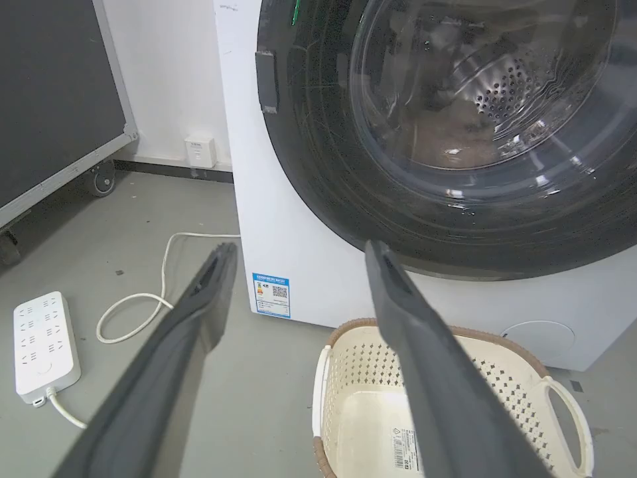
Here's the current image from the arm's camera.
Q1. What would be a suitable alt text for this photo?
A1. A gripper reaches toward a laundry basket in front of a white front-loading washing machine.

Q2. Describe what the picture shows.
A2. Two dark gripper fingers point toward a white washing machine with a round door, with an empty cream basket and a white power strip on the grey floor.

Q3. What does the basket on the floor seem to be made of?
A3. Mostly plastic

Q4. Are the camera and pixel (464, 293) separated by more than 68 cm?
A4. No.

